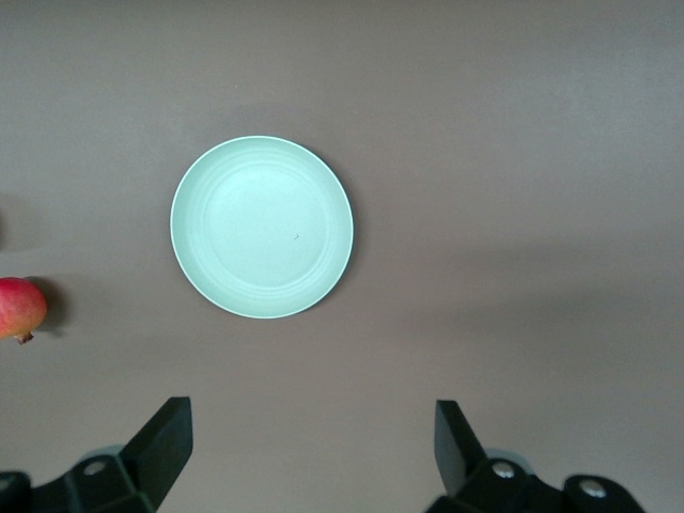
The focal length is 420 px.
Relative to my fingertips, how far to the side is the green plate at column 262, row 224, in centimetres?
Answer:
left 9.1 centimetres
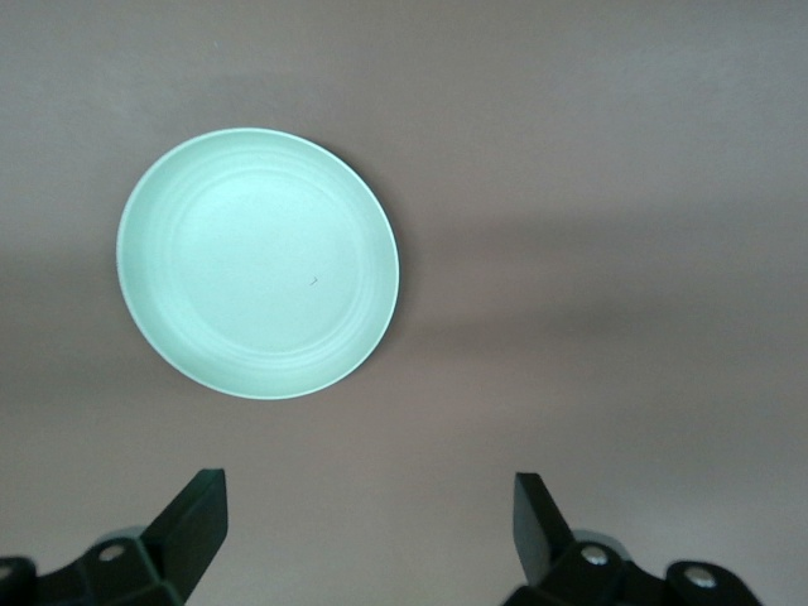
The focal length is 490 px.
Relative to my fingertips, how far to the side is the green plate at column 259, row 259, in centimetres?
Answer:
left 11.3 centimetres
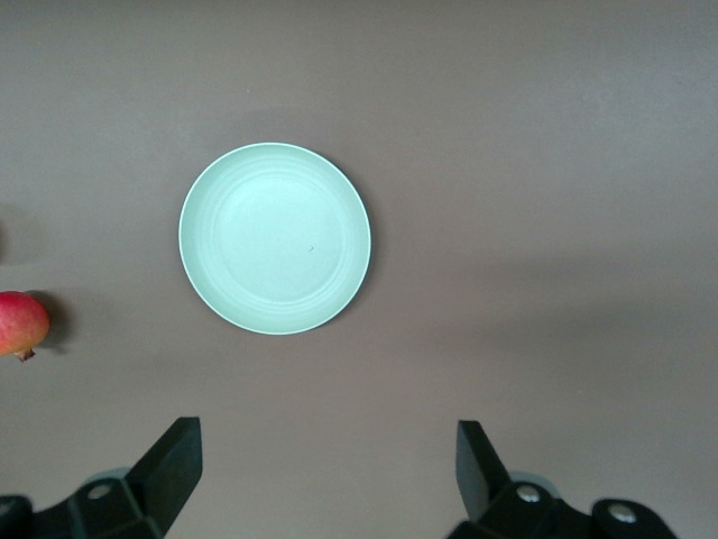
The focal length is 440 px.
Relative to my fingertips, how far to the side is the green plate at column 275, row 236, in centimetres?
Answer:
left 9.1 centimetres
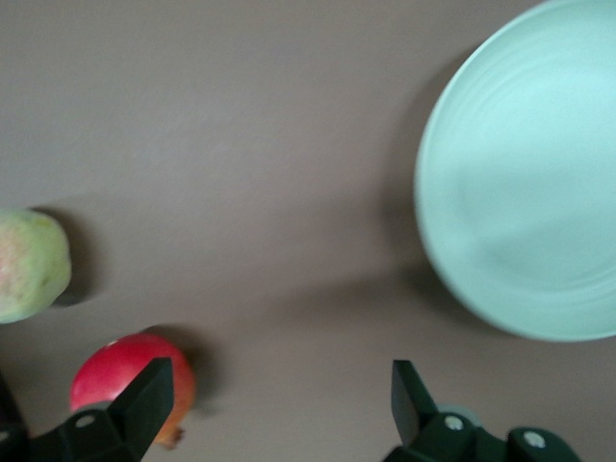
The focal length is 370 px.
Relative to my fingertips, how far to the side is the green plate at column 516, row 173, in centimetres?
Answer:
right 15.9 centimetres
